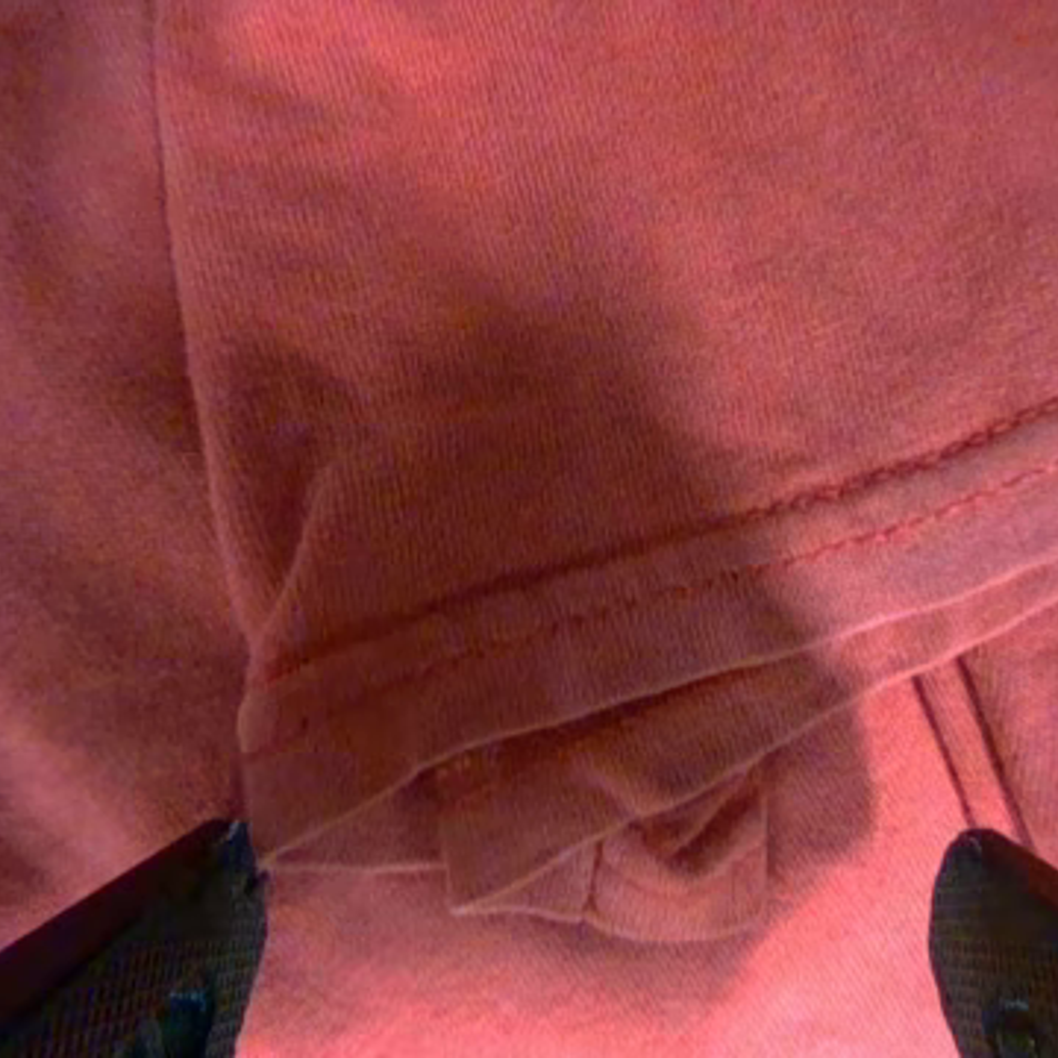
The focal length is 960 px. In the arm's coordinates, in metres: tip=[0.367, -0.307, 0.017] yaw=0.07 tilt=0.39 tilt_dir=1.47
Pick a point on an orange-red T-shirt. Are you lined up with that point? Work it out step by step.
Orange-red T-shirt: at (636, 357)
Spot straight below the gripper: (592, 856)
Offset right in the image: about 0.005 m
Offset up in the image: about 0.052 m
Image right, in the arm's axes = (cos(yaw), sin(yaw)) = (cos(0.07), sin(0.07)) = (0.998, 0.070)
Image up, in the arm's axes = (-sin(yaw), cos(yaw)) = (-0.070, 0.998)
Move = offset right * image right + offset up * image up = 0.005 * (0.998, 0.070) + 0.052 * (-0.070, 0.998) = (0.001, 0.052) m
New position = tip + move = (0.367, -0.307) + (0.001, 0.052) = (0.368, -0.255) m
Distance to move = sqrt(0.001^2 + 0.052^2) = 0.052 m
Lined up (within 0.02 m)? 0.052 >= 0.02, so no
